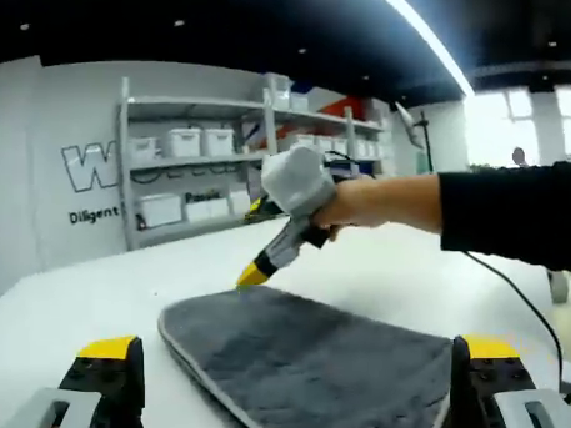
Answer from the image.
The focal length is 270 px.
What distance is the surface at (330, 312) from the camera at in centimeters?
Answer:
29.8 centimeters
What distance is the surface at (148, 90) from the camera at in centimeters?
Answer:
264.9 centimeters
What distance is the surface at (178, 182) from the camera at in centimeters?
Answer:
267.0 centimeters
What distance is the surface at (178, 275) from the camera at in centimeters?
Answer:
58.5 centimeters
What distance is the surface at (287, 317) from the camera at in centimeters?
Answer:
29.8 centimeters
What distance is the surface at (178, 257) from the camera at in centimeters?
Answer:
76.6 centimeters
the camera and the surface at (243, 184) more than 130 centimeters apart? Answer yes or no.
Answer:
Yes
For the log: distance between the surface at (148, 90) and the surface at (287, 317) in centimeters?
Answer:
331.1 centimeters
